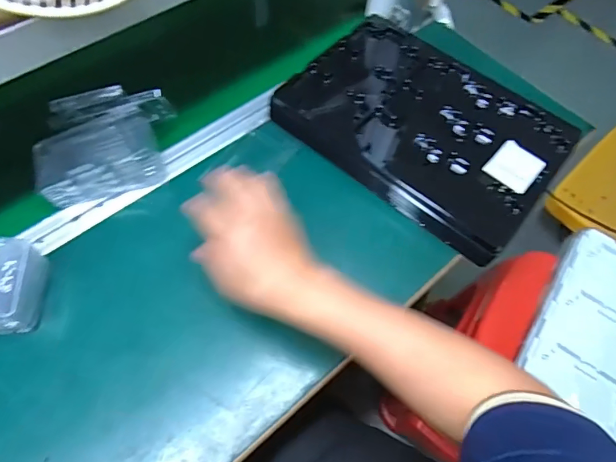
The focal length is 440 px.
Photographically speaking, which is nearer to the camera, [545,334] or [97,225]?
[97,225]

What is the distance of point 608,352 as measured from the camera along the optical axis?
24.40 inches

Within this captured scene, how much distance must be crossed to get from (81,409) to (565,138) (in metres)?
0.62

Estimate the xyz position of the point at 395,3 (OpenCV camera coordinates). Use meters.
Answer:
(0.128, -0.334, 0.643)

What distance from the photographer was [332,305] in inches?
14.49

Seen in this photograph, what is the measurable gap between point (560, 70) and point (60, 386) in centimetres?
214.9

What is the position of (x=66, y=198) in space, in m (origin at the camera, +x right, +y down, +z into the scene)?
(-0.274, -0.037, 0.496)

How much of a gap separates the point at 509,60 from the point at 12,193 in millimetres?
1982

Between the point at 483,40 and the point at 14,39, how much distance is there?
1.98 meters

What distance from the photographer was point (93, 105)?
1.583 feet

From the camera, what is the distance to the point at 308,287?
1.210 feet

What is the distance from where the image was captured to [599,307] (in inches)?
25.58

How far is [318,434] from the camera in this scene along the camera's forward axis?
0.51 m

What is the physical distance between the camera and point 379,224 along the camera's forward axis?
0.54m

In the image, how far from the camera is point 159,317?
450mm

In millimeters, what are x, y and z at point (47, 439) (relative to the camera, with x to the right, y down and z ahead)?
(-238, 191, 400)

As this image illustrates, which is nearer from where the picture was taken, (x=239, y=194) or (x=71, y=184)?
(x=239, y=194)

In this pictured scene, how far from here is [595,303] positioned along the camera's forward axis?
65.1 cm

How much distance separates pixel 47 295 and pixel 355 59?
0.48 metres

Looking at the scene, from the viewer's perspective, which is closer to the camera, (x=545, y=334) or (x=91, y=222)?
(x=91, y=222)

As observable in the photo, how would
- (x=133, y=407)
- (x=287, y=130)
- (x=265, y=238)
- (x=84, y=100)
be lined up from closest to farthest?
(x=265, y=238)
(x=133, y=407)
(x=84, y=100)
(x=287, y=130)

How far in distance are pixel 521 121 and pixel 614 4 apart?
220.6 cm

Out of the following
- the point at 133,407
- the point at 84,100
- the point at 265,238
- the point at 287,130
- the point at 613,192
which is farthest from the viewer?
the point at 613,192
